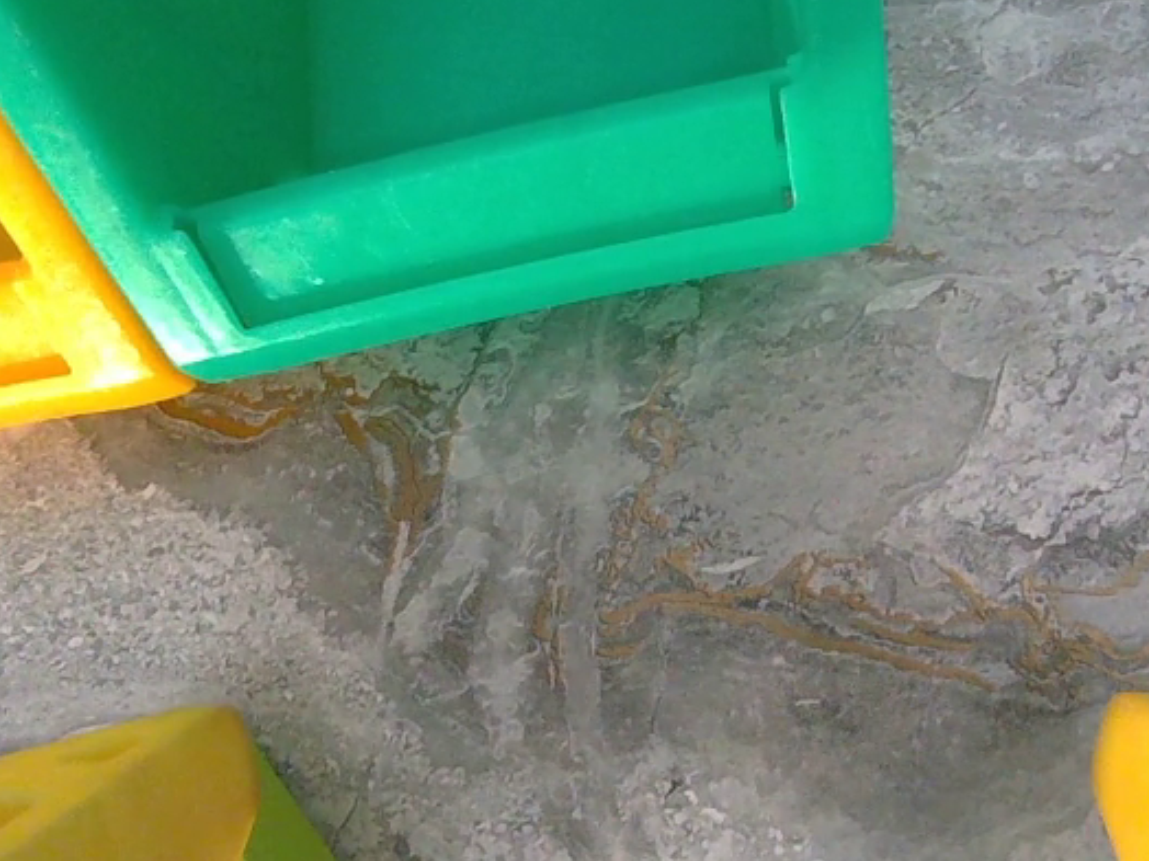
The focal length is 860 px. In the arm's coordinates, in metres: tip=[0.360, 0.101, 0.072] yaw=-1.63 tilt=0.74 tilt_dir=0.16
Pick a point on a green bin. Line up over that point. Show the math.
Green bin: pixel (330, 121)
Spot straight below the gripper: (742, 714)
Gap right in the image ≈ -0.082 m
Gap up in the image ≈ 0.123 m
Image right, in the arm's axes = (cos(yaw), sin(yaw)) = (cos(-1.63), sin(-1.63)) = (-0.059, -0.998)
Image up, in the arm's axes = (-sin(yaw), cos(yaw)) = (0.998, -0.059)
Move = gap right * image right + gap up * image up = -0.082 * (-0.059, -0.998) + 0.123 * (0.998, -0.059) = (0.128, 0.075) m
New position = tip + move = (0.360, 0.101) + (0.128, 0.075) = (0.488, 0.176) m
Length of the move = sqrt(0.128^2 + 0.075^2) = 0.148 m
Lined up before moving (within 0.02 m)? 0.148 >= 0.02, so no
